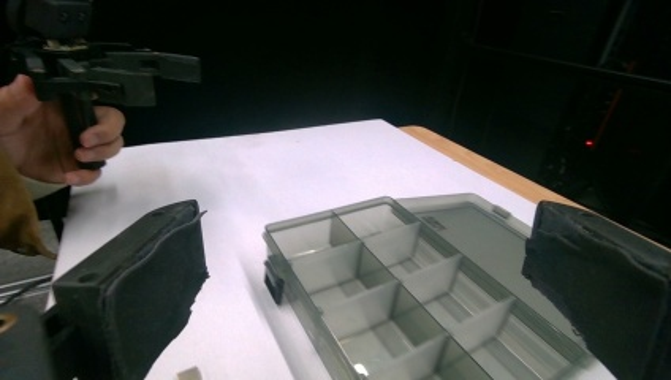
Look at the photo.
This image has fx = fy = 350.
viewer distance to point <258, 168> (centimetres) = 46
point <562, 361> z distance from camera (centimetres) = 21
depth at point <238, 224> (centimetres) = 35
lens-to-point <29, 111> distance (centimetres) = 28
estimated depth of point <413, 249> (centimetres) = 32
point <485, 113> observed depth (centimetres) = 154
